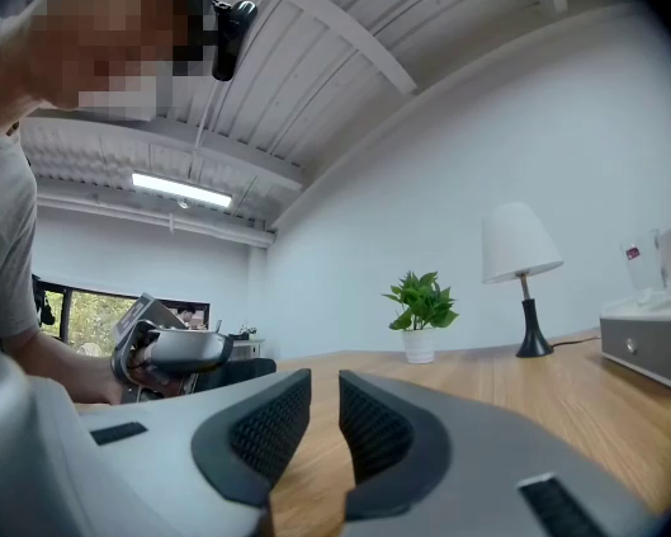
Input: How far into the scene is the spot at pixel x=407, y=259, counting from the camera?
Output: 136.3 centimetres
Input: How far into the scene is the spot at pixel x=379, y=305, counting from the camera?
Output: 147.4 centimetres
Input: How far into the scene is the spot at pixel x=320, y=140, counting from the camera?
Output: 211.1 centimetres
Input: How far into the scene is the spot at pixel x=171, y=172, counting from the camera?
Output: 198.8 centimetres
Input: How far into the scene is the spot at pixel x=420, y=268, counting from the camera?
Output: 128.2 centimetres
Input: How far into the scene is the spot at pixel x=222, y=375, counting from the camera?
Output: 16.6 centimetres
